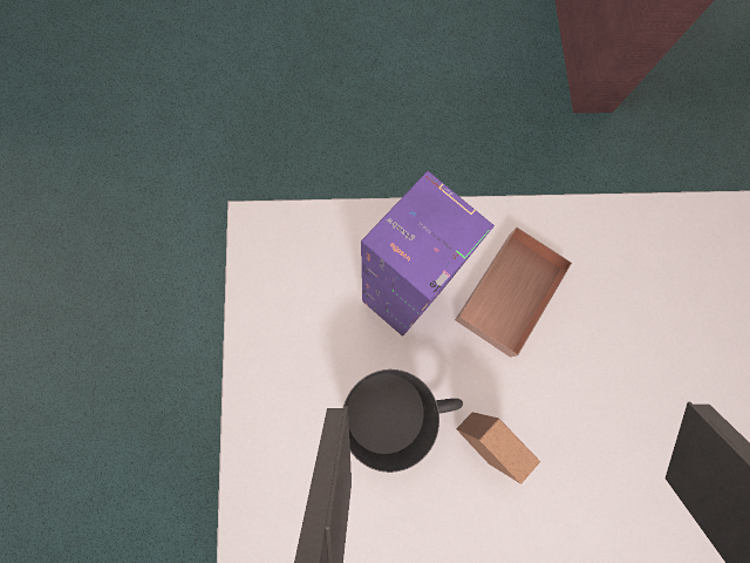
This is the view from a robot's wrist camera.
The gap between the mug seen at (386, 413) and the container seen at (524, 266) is 0.089 m.
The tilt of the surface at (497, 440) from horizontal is 0°.
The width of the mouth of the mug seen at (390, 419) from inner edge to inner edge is 0.094 m.
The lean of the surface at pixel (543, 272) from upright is 90°.
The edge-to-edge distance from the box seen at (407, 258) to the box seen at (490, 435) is 0.126 m.
